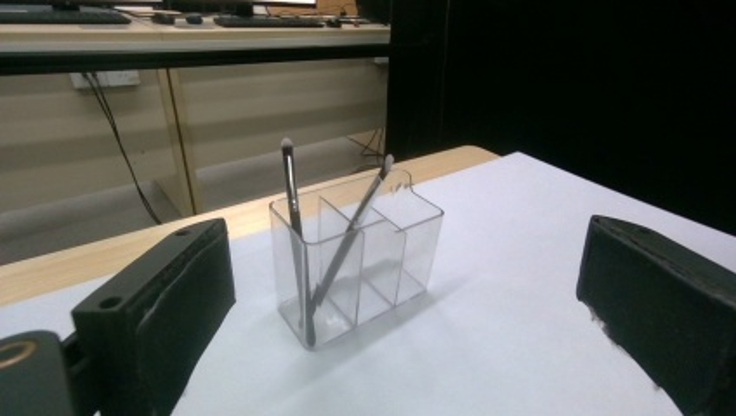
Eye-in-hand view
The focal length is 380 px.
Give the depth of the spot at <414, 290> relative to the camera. Somewhere near 33.2 centimetres.
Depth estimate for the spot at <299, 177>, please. Around 191.4 centimetres.
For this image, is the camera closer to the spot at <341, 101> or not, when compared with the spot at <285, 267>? nope
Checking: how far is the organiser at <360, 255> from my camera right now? About 26.2 centimetres.
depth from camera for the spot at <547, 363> The camera is 29.0 centimetres from the spot at <547, 363>.
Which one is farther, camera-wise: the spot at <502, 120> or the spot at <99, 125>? The spot at <502, 120> is deeper.
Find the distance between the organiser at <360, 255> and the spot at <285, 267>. Approximately 5.5 centimetres.
